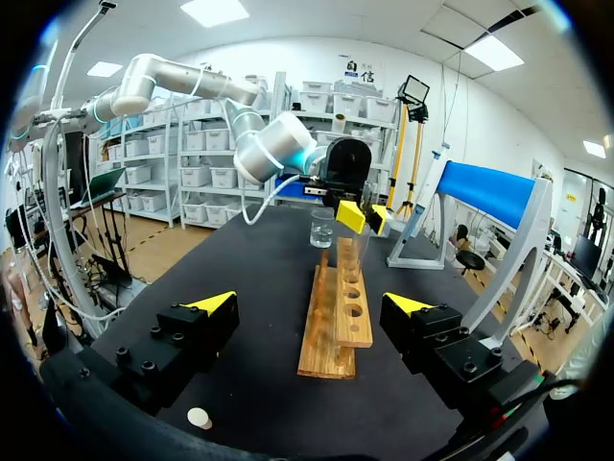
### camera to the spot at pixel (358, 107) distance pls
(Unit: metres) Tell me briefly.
1.66 m.

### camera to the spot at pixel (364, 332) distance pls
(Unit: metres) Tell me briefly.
0.17 m.

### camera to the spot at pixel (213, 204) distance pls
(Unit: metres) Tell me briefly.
2.15 m.

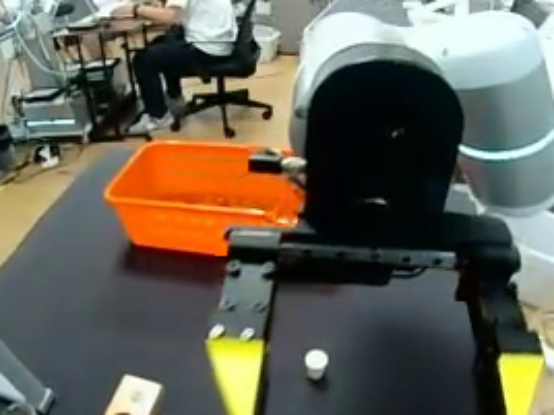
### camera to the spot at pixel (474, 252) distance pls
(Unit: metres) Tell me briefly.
0.18 m.

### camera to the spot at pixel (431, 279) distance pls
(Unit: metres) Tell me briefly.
0.54 m.

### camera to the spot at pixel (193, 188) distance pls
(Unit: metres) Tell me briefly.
0.66 m.

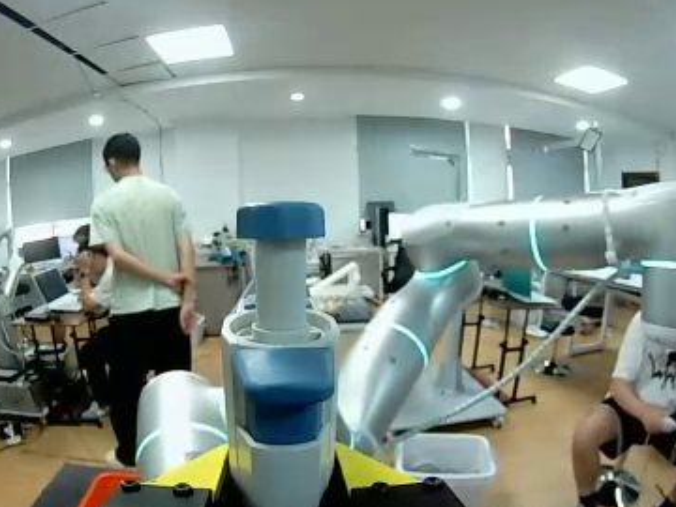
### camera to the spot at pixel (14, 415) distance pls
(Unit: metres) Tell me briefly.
1.83 m.

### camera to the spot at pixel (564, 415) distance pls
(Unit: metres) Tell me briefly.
2.21 m.

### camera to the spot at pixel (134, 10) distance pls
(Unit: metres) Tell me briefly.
1.96 m.

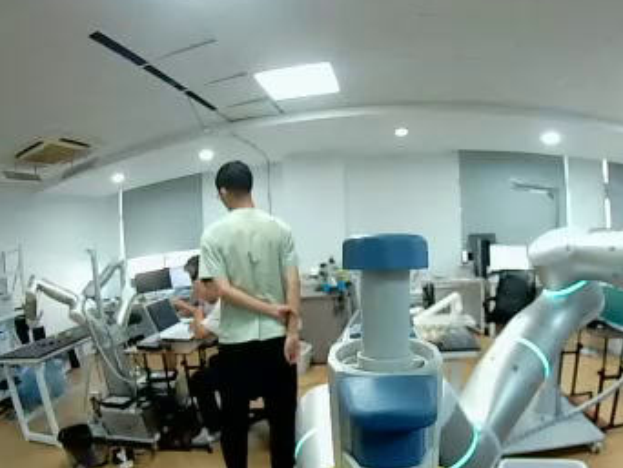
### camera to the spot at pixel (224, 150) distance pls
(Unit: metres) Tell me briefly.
4.71 m.

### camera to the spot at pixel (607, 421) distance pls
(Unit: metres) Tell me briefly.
1.81 m.

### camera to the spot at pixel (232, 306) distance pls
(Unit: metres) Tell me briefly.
1.77 m.

